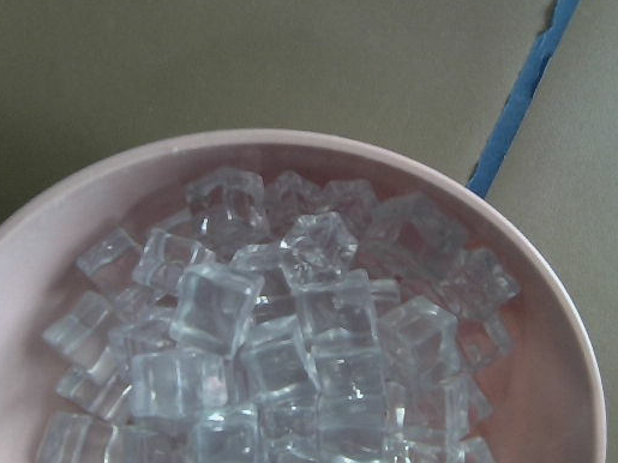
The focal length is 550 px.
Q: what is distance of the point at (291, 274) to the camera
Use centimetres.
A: 18.7 centimetres.
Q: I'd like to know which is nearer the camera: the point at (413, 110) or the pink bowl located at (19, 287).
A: The pink bowl located at (19, 287).
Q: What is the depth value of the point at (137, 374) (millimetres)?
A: 189 millimetres.
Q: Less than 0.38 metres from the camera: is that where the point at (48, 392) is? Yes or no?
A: Yes.
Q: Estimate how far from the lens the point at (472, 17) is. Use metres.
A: 0.229 metres.
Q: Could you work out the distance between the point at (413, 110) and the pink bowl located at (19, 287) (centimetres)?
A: 16.4 centimetres.
